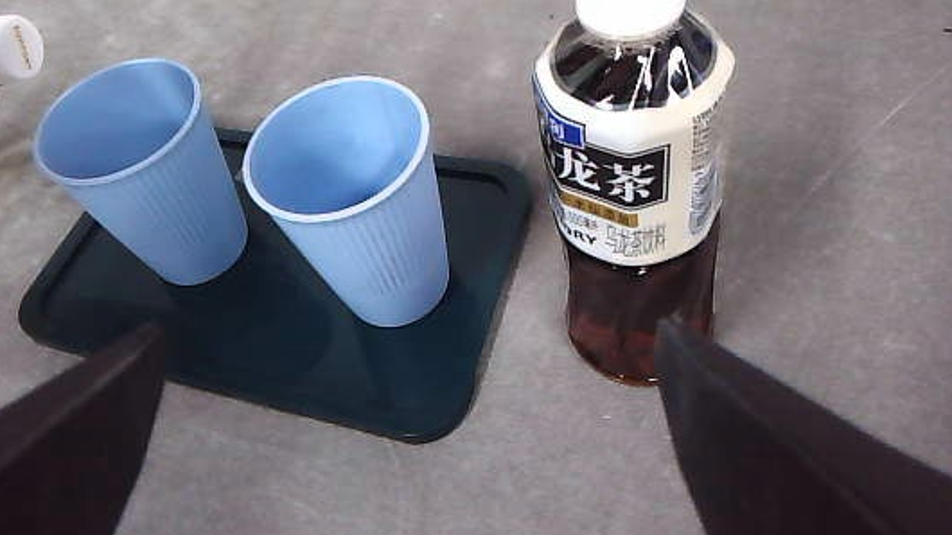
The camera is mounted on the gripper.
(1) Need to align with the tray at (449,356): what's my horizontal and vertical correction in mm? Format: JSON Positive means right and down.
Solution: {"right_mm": 19, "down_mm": 155}
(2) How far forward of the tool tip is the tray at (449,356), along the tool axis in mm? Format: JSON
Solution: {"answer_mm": 216}
